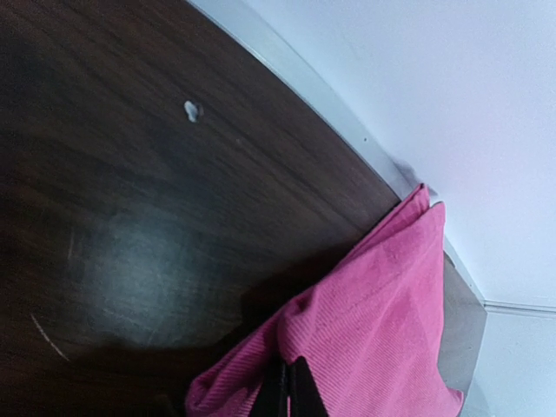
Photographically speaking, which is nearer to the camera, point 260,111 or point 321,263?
point 260,111

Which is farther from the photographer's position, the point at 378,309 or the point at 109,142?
the point at 378,309

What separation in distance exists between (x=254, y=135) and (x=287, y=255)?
1.73 inches

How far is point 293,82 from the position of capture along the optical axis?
0.122m

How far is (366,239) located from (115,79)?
0.121m

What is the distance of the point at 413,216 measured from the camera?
6.76 inches

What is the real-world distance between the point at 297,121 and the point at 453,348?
395 millimetres

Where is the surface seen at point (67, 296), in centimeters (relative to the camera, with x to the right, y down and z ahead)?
(-5.1, 1.9, 5.4)

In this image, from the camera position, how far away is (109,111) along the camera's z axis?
0.061 metres

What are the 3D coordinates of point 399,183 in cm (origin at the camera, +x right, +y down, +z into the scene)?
(8.1, -2.4, 19.7)

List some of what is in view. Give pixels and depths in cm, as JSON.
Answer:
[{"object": "pink cloth", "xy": [365, 304], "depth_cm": 12.5}]

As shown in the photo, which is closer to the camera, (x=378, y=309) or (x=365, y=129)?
(x=378, y=309)

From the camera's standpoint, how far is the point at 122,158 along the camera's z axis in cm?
6.4

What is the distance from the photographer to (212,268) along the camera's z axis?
83 millimetres

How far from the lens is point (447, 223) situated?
0.905 ft

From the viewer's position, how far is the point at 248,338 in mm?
87

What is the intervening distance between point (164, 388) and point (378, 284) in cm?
10.3

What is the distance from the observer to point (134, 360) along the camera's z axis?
0.212ft
